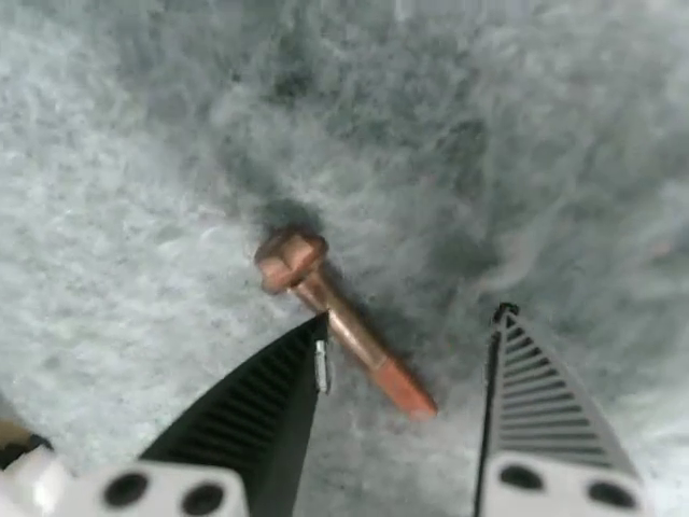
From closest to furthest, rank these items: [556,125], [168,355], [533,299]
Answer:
[556,125]
[533,299]
[168,355]

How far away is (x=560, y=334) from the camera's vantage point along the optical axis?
0.429ft

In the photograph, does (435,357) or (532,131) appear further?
(435,357)

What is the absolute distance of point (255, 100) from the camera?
4.44 inches

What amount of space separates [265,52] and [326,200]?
37 millimetres

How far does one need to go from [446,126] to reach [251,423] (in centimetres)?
7.6

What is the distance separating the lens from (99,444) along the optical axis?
0.603 ft

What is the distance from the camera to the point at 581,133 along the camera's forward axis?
106 millimetres

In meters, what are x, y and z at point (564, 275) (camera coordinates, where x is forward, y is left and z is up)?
(0.122, -0.055, -0.004)

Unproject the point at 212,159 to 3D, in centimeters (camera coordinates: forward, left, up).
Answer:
(12.1, 3.3, 2.5)

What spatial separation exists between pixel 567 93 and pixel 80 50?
11.0 cm

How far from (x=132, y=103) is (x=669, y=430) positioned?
6.72 inches

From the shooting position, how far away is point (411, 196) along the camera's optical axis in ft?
0.389

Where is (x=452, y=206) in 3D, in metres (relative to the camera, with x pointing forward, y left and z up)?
(0.118, -0.026, 0.013)

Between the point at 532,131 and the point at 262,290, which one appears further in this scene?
the point at 262,290

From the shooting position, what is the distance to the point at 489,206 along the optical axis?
0.383 ft

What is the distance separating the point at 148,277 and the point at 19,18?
0.071 m

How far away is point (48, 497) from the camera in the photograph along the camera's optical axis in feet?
0.608

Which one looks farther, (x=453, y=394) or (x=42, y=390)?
(x=42, y=390)

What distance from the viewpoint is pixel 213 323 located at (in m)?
0.148

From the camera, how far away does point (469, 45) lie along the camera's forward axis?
101 mm

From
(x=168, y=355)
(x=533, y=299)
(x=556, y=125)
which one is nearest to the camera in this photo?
(x=556, y=125)

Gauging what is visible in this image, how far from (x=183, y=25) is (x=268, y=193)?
0.042m
